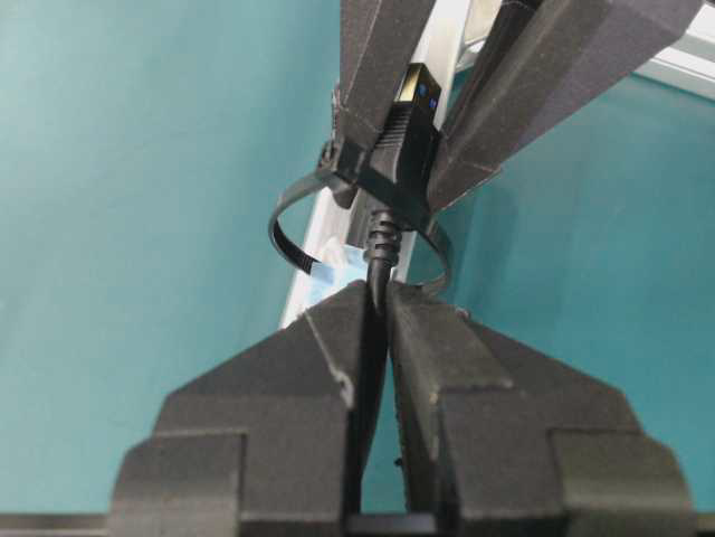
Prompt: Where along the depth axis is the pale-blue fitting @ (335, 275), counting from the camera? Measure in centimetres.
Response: Roughly 18.9 centimetres.

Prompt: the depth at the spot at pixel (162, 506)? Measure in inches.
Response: Depth: 2.6 inches.

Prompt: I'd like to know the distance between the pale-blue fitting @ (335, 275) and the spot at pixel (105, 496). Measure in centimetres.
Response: It's about 8.7 centimetres.

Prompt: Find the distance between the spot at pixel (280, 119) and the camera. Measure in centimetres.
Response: Close to 24.1 centimetres.

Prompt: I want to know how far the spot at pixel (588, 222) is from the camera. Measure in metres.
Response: The depth is 0.250 metres.

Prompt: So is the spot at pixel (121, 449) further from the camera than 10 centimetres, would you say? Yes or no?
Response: Yes.

